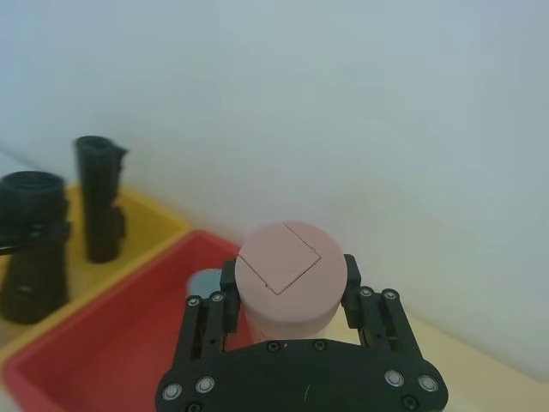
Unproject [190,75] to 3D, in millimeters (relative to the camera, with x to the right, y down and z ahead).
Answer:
(-98, -151, 387)

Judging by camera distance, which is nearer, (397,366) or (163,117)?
(397,366)

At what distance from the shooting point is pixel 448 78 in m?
0.269

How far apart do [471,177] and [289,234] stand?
0.210 m

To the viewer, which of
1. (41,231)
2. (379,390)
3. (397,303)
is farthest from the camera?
(41,231)

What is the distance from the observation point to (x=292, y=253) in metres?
0.157

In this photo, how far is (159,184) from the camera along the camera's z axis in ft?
1.580

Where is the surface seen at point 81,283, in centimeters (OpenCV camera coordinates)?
(-23.4, 9.4, 40.4)

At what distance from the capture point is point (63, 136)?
0.526 metres

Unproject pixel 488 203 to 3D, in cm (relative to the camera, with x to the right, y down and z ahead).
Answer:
(18.5, -0.2, 29.1)

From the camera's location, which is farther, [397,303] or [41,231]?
[41,231]

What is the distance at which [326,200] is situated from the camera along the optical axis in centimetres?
36.8

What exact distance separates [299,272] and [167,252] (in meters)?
0.271

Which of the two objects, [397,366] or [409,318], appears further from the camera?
[409,318]

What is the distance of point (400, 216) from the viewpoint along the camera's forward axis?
334mm

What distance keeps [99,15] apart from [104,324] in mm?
364

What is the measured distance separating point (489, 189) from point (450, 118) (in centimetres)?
6.9

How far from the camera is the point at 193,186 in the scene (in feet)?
1.489

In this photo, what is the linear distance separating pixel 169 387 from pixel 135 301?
0.286m

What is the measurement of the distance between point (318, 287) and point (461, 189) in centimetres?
21.4

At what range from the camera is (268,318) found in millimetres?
144

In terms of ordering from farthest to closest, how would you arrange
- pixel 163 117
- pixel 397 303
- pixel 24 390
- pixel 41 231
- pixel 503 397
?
1. pixel 163 117
2. pixel 503 397
3. pixel 41 231
4. pixel 24 390
5. pixel 397 303

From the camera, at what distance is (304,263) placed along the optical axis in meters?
0.154
